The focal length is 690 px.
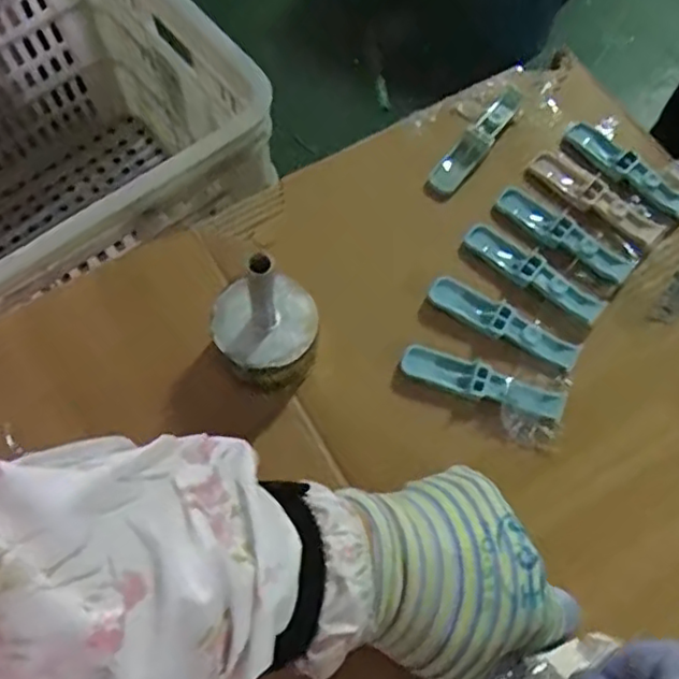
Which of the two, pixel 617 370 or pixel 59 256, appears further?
pixel 59 256

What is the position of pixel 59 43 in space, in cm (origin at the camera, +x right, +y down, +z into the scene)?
(-31.5, -33.3, 78.1)

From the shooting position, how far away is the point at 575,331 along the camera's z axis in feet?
1.45

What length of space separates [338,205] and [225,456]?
0.25 metres

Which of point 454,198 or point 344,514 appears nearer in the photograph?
point 344,514

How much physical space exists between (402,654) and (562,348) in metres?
0.21

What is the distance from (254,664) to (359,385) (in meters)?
0.21

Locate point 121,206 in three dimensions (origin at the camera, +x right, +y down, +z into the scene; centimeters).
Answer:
(-16.4, -10.0, 52.1)

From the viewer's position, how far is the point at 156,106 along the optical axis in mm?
805

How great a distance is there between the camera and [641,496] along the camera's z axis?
40.7 centimetres

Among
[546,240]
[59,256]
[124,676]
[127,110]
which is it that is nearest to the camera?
[124,676]

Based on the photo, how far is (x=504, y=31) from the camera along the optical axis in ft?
3.30

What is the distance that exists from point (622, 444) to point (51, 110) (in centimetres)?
75.8

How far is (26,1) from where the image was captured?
709 millimetres

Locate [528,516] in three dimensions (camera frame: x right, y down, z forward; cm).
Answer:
(11.0, 10.3, 40.4)

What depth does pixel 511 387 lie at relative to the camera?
425mm

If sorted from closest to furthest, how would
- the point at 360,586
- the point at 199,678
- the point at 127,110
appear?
the point at 199,678, the point at 360,586, the point at 127,110

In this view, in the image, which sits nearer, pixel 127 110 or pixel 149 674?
pixel 149 674

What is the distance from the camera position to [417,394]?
1.425ft

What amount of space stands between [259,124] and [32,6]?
352mm

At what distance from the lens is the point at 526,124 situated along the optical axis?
1.665 feet

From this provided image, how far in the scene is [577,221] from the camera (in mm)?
469

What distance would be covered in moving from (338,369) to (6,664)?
0.28m
